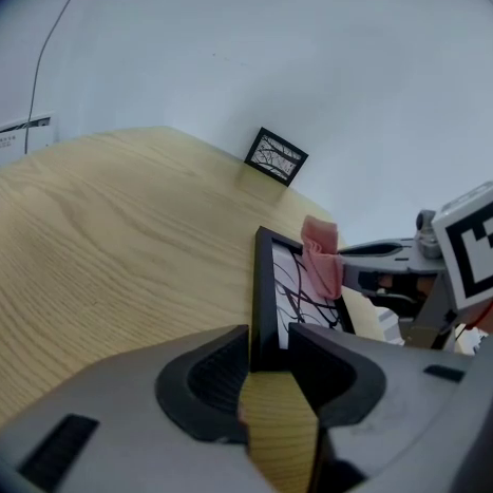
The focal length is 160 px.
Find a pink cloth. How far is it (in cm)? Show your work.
Pixel: (322, 261)
Endpoints: (319, 220), (325, 297)
Size in pixels = √((325 - 319)² + (297 - 220)²) = 77 px
Actual size ≈ 8.7 cm
Depth = focal length · actual size / size in pixels = 160 · 8.7 / 77 = 18.1 cm
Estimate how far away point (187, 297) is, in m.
0.10
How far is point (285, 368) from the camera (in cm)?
9.2
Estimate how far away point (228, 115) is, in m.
0.36
